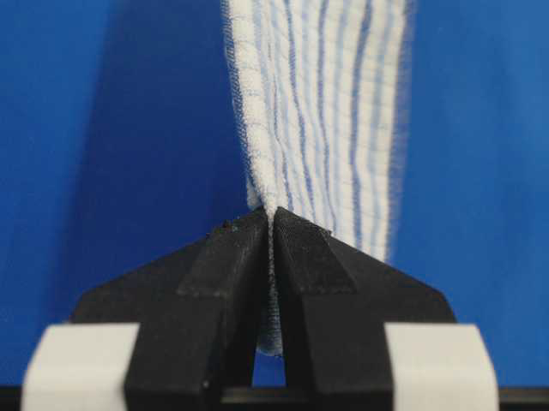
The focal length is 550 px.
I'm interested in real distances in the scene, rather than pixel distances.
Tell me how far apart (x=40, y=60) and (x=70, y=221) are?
9.0 cm

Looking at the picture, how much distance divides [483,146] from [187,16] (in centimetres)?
17.5

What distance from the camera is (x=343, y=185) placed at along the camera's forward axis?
26.7cm

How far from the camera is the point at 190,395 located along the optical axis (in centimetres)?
7.0

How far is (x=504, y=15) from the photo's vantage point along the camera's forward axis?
1.038ft

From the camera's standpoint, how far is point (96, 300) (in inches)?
3.44

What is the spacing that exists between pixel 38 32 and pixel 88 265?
0.431ft

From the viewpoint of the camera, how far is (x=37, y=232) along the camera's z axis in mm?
263

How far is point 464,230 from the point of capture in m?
0.280

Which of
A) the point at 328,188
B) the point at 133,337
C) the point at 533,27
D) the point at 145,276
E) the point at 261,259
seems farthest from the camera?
the point at 533,27

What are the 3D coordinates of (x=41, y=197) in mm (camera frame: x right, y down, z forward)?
(-110, -2, 268)

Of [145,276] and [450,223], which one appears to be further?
[450,223]

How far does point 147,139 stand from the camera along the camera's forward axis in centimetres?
28.0

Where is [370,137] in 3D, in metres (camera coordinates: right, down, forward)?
(0.054, -0.033, 0.281)

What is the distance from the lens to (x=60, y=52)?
0.289 meters

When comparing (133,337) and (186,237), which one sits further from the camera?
(186,237)

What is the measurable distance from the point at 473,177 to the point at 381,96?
6.5 centimetres

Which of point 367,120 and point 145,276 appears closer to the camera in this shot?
point 145,276

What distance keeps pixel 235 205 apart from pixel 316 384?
203 mm

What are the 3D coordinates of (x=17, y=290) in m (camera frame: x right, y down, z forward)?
(-0.116, 0.042, 0.255)

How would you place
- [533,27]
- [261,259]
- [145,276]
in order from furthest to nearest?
[533,27] > [261,259] > [145,276]

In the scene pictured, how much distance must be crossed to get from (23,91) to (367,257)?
233 mm

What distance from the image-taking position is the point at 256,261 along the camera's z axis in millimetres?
130
